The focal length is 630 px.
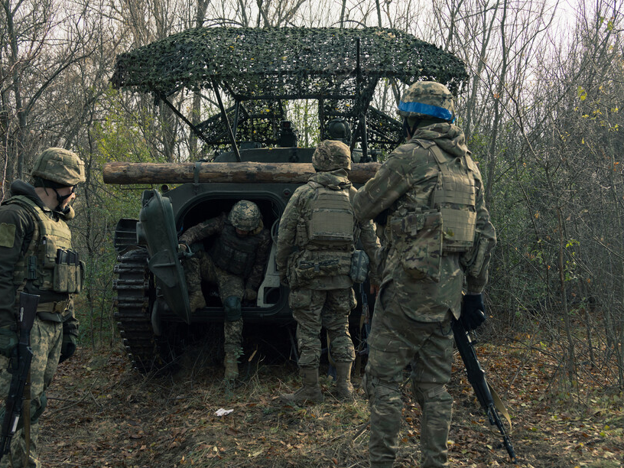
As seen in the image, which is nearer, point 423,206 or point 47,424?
point 423,206

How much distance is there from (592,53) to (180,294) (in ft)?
17.8

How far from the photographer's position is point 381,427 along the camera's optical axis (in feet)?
11.1

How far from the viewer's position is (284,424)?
15.6 feet

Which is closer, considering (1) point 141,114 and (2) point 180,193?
(2) point 180,193

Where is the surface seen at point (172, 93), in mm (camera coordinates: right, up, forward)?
(-1495, 1503, 6671)

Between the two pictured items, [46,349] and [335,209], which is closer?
[46,349]

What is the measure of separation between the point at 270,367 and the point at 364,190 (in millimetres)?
3503

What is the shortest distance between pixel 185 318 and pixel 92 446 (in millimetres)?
1343

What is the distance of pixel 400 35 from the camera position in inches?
276

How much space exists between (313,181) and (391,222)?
179cm

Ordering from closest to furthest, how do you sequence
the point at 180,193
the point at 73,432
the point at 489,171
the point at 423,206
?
the point at 423,206 < the point at 73,432 < the point at 180,193 < the point at 489,171

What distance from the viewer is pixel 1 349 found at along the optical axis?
3.21 metres

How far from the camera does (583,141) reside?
5301 millimetres

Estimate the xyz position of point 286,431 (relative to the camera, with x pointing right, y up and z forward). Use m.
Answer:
(-0.19, -1.46, 4.62)

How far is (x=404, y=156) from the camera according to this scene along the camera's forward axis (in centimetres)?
337

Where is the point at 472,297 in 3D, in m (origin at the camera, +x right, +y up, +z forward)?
(0.93, -0.37, 3.66)

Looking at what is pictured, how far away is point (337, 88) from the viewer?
683 centimetres

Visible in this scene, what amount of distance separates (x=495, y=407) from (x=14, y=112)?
4875 mm

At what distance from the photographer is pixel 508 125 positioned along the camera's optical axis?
305 inches

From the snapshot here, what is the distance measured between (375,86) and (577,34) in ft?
10.5

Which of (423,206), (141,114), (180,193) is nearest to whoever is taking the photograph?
(423,206)

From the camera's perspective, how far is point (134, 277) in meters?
5.83
